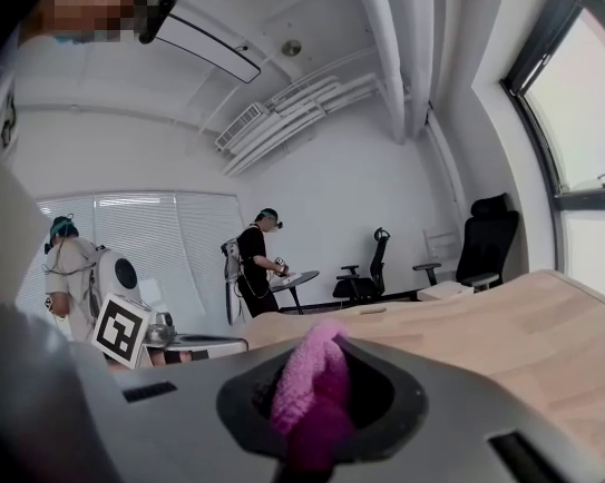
### Is the separation between point (204, 165) and the camera under 3.6 metres? Write 1 for yes and 0 for no.
1

### Depth to point (319, 193), please. (Unit: m) No need to be exact.
About 2.3 metres from the camera.

### From the camera, how far is point (452, 124), in m? No need to be exact.
Estimated at 1.0 metres.

### What's the depth of point (182, 256) in this frame, in m? No need to be exact.
The camera is 2.0 metres from point (182, 256).

### i need the depth for point (235, 250)
(Unit: m) No need to be exact.
About 1.4 metres.

### Estimate depth: point (286, 196). (Unit: m) No need to be exact.
2.6 metres, roughly.

### Say the depth of point (369, 194). (Unit: m) No need to be exact.
I'd say 2.0 metres.

